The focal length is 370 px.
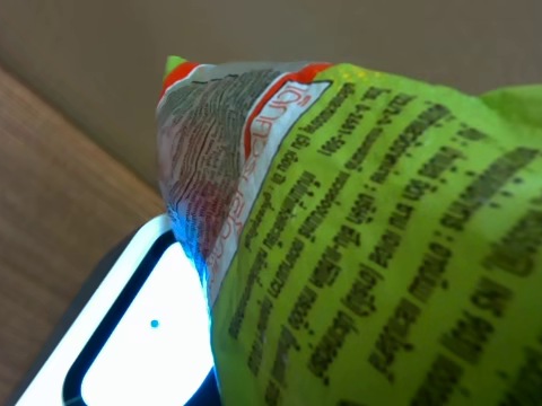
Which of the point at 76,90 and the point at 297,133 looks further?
the point at 76,90

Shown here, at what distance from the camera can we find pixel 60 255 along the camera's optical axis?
8.19 inches

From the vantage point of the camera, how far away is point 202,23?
17.9 cm

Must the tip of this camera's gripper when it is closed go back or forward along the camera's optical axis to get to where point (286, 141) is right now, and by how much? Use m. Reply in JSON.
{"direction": "back", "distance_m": 0.026}

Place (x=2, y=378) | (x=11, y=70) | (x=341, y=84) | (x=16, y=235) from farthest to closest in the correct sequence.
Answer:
(x=11, y=70)
(x=16, y=235)
(x=2, y=378)
(x=341, y=84)

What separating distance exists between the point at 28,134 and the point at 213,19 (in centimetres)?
13.4

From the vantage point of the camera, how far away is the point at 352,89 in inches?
2.59

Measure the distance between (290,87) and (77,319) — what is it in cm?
12.2

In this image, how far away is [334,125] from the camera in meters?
0.07

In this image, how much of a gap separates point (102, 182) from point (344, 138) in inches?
8.54

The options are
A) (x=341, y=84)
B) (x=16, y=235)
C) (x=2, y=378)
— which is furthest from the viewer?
(x=16, y=235)

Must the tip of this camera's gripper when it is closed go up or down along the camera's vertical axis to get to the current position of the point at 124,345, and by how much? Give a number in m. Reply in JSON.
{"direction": "down", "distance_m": 0.022}

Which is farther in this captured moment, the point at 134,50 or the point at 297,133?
the point at 134,50

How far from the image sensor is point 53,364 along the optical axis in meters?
0.13

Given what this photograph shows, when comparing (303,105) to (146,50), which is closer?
(303,105)

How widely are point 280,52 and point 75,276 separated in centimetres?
16.7

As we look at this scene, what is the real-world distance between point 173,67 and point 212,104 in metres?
0.04

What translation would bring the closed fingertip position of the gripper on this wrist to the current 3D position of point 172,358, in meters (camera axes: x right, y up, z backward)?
(-0.043, -0.031, -0.060)

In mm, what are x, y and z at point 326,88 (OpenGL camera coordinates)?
(11, 22, -69)

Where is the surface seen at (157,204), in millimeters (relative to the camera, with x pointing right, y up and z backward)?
(-81, -1, -263)

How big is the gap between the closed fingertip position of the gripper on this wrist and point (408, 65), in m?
0.14

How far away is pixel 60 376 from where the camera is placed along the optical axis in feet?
0.44

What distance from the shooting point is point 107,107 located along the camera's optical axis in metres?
0.23

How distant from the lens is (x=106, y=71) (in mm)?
214

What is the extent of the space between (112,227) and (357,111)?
21.0cm

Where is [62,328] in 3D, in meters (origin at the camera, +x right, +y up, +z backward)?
(-0.082, -0.050, -0.145)

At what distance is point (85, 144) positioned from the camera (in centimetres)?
24.2
